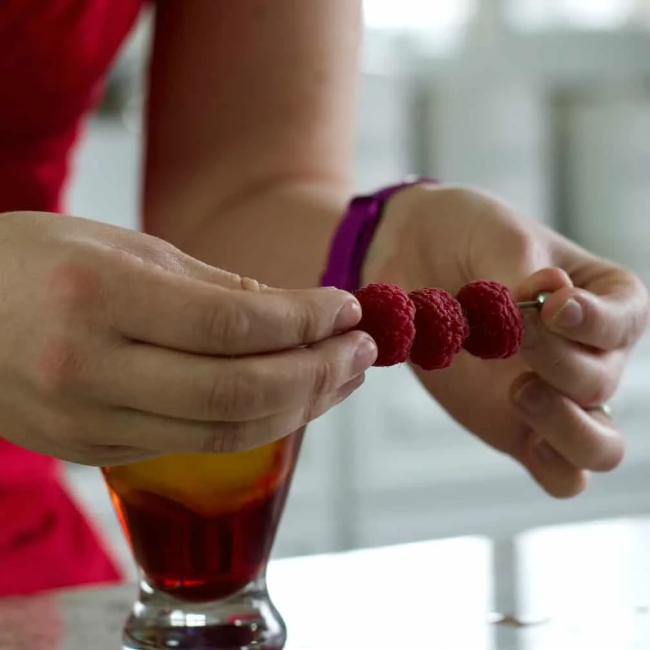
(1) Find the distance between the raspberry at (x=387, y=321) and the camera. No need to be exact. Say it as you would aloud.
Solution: fifty-one centimetres
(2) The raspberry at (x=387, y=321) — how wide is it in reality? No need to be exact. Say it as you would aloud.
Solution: two centimetres
